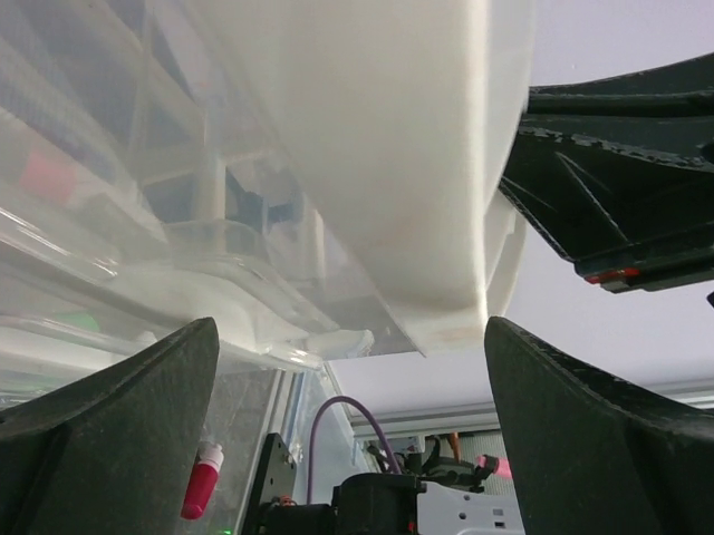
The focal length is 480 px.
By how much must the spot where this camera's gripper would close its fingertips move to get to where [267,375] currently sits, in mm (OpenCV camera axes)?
(-95, 97, 369)

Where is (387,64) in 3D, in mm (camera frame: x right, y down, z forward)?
(4, -27, 65)

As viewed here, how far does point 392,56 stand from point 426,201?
3.4 cm

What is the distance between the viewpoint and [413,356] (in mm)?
726

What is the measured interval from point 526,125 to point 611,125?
0.086 feet

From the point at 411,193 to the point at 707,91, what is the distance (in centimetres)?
11.8

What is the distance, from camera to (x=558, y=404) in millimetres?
96

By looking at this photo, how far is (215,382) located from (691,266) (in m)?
0.357

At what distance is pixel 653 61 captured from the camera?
456 mm

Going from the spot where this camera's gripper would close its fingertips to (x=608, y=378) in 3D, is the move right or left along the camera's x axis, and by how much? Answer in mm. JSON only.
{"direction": "right", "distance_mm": 53}

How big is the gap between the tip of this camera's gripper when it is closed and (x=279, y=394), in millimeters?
424

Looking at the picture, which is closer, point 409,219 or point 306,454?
point 409,219

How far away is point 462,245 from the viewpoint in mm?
109

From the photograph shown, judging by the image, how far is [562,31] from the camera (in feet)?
1.480

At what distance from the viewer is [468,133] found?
7.6 centimetres

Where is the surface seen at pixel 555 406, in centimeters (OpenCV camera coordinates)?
(4.0, 2.8, 9.8)

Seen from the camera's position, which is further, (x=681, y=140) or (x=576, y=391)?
(x=681, y=140)

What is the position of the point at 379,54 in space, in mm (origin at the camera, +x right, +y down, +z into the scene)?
(3, -28, 63)

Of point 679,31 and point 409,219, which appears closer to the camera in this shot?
point 409,219

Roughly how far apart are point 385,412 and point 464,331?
2.200 ft

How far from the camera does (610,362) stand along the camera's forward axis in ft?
2.300

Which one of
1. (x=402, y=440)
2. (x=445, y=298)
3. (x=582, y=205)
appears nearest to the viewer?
(x=445, y=298)

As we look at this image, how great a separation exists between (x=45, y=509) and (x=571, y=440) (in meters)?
0.087

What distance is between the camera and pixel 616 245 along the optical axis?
187 millimetres

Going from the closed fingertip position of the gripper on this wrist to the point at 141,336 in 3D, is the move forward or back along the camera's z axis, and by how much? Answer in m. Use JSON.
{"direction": "forward", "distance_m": 0.019}

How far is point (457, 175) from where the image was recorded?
8.5 cm

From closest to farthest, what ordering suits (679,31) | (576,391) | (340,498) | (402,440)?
(576,391), (340,498), (679,31), (402,440)
